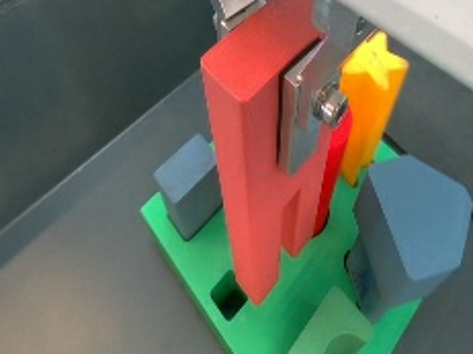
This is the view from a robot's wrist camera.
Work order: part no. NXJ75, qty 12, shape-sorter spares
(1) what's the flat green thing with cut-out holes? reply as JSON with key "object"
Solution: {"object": "shape-sorting board"}
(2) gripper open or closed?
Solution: Closed on an object
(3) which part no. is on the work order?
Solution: NXJ75
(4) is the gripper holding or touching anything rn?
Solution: The gripper is holding a red block.
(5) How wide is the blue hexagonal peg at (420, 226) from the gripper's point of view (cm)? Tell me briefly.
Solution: A gripper closing on the blue hexagonal peg at (420, 226) needs an opening of about 6.3cm.
